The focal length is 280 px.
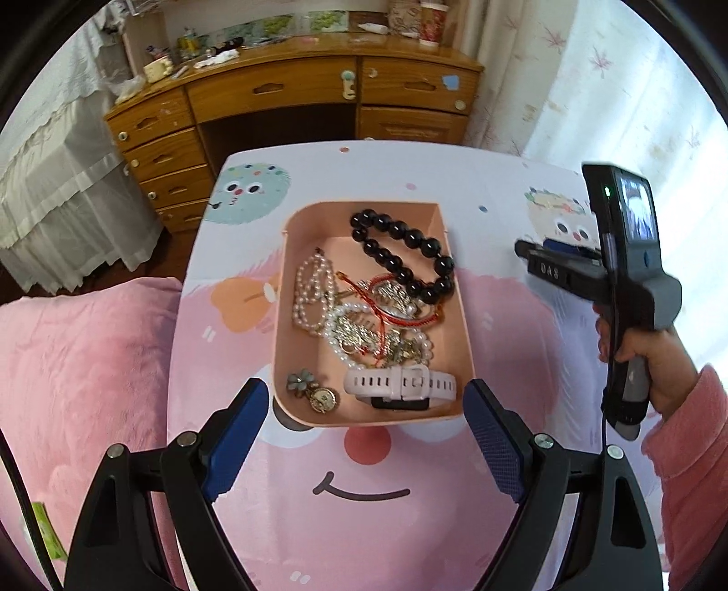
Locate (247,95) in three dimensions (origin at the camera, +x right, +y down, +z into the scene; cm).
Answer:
(-31.7, -58.5, 55.5)

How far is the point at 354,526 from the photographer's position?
0.515 ft

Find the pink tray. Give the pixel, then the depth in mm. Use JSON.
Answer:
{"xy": [460, 309], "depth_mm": 185}

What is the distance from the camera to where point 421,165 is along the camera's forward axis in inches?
12.91

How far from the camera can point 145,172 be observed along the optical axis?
68.7 cm

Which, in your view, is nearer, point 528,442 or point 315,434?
point 528,442

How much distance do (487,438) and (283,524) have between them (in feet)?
0.55

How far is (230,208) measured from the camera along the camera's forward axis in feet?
0.93

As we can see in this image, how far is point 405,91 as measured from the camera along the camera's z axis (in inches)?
23.31

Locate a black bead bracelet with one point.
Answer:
(405, 255)

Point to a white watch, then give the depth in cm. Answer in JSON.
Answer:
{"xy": [401, 384], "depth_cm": 15.3}

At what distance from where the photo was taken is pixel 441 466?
178mm

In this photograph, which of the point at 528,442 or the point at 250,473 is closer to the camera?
the point at 528,442

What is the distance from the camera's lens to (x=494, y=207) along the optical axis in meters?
0.30

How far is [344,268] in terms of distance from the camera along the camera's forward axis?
0.25 meters

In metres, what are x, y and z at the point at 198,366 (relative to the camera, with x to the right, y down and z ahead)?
(-0.139, 0.049, 0.205)

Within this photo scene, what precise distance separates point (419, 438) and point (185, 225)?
1.20m

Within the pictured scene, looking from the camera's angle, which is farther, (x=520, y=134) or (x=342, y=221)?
(x=520, y=134)

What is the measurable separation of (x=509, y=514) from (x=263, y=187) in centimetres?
41.7

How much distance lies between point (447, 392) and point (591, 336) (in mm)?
213
